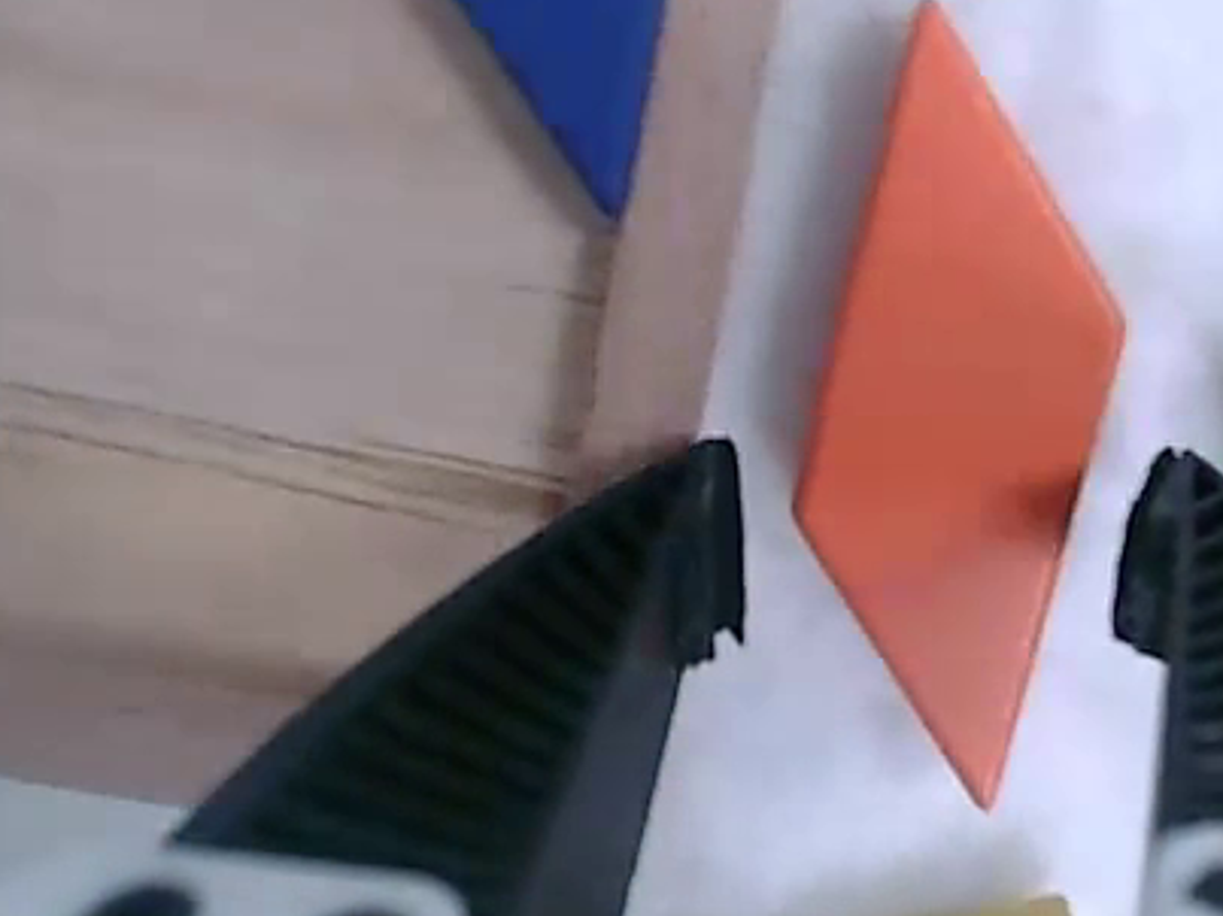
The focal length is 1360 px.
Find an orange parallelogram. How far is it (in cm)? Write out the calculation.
Position in the image: (978, 338)
Edge pixels: (828, 370), (1092, 438)
Apparent span = sqrt((1092 - 828)^2 + (438 - 370)^2) = 273 px
Actual span ≈ 2.4 cm
Distance = focal length * actual span / apparent span = 1360 * 2.4 / 273 = 12.0 cm
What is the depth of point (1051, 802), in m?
0.134
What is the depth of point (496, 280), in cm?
12.3
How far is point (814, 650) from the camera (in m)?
0.132
